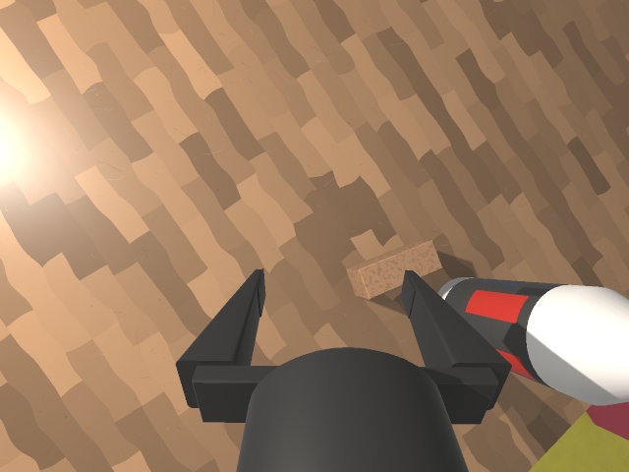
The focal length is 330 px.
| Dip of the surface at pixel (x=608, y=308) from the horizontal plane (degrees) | 60 |
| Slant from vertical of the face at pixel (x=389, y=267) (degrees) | 90 |
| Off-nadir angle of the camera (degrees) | 12 |
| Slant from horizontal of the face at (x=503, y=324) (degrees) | 90 |
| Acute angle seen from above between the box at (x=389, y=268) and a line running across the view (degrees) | 21 |
